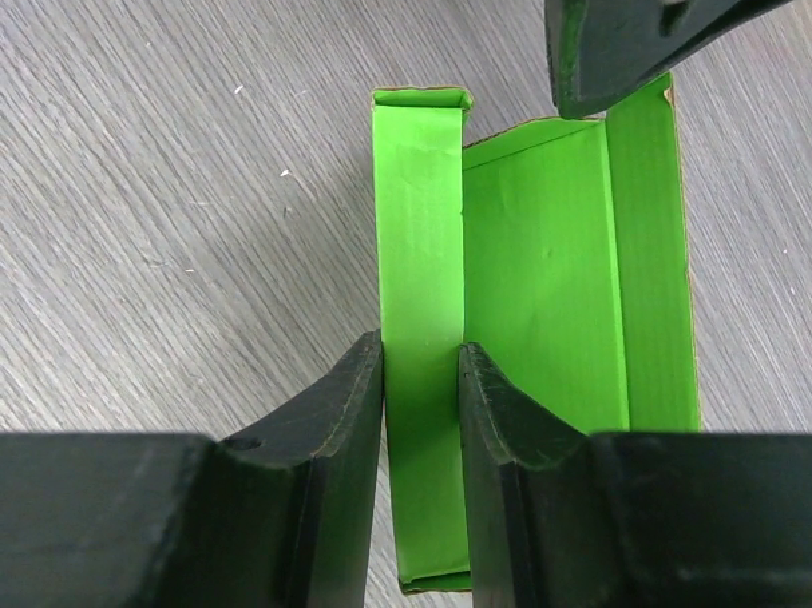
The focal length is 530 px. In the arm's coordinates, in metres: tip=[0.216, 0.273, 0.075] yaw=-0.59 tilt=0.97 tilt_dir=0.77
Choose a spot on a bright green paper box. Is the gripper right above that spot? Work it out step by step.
Bright green paper box: pixel (549, 274)
Where the gripper would land: (420, 349)
Gap right in the image ~ 0.043 m
Gap up in the image ~ 0.023 m
Image right, in the arm's axes = (cos(yaw), sin(yaw)) = (cos(-0.59), sin(-0.59)) = (0.831, -0.556)
Image up, in the arm's axes = (-sin(yaw), cos(yaw)) = (0.556, 0.831)
Move = gap right * image right + gap up * image up = 0.043 * (0.831, -0.556) + 0.023 * (0.556, 0.831) = (0.049, -0.005) m
Target = tip + move = (0.216, 0.273) + (0.049, -0.005) = (0.265, 0.268) m
Length of the move = sqrt(0.049**2 + (-0.005)**2) = 0.049 m
Lined up (within 0.02 m)? 0.049 >= 0.02, so no
